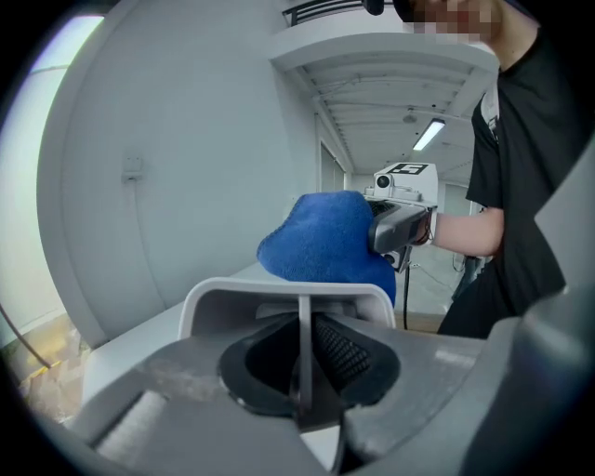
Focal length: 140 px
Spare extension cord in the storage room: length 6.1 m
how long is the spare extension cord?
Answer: The spare extension cord is 6.1 m long.
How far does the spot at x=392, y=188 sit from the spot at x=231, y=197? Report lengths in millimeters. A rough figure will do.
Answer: 764
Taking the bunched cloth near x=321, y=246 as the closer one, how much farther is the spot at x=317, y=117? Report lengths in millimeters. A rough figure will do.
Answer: 1531
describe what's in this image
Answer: A fisheye view from a gripper with dark jaws shows a person in a black t-shirt with a handheld gripper device and a blue cloth, in a white-walled space.
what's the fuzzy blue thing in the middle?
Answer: a bunched-up blue cloth
